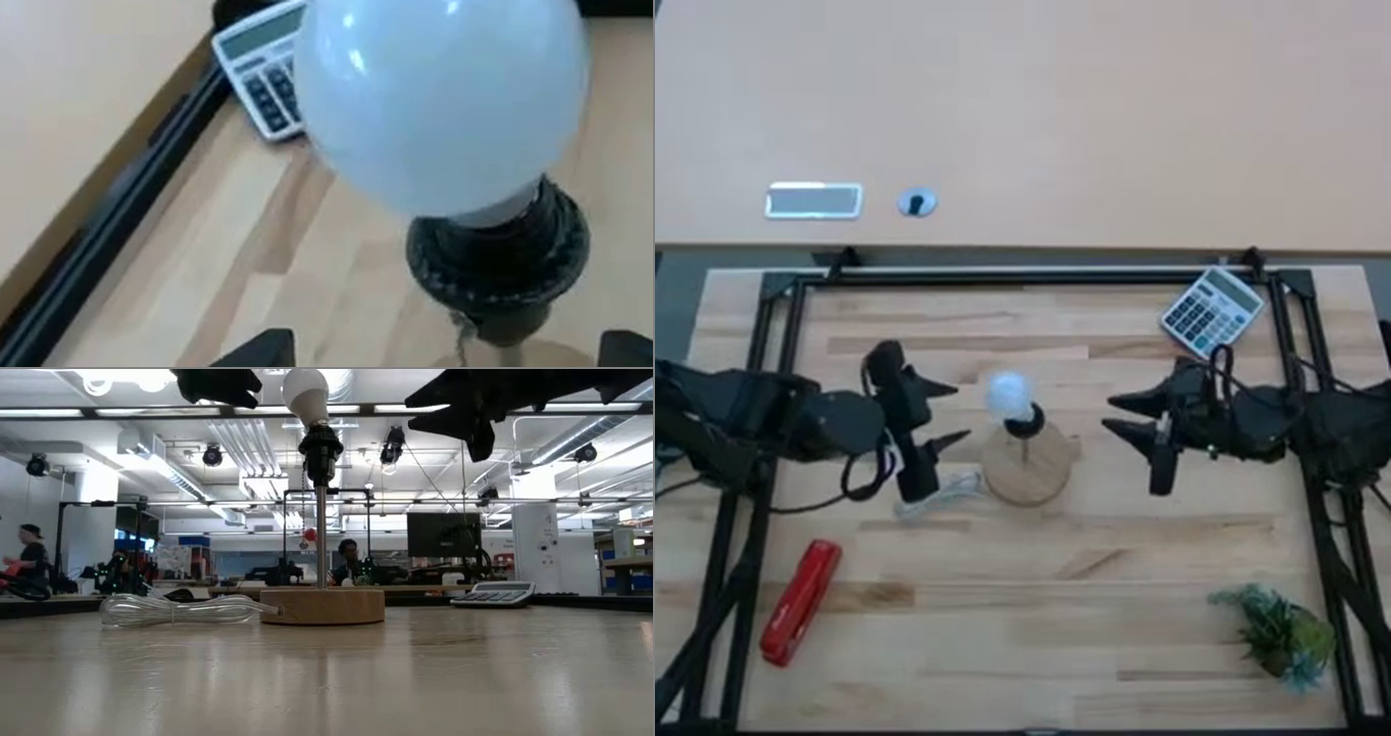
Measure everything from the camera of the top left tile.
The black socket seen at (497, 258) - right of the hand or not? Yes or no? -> yes
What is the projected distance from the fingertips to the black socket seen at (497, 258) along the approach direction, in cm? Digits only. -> 7.7
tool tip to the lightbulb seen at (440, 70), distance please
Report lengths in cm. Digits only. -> 5.1
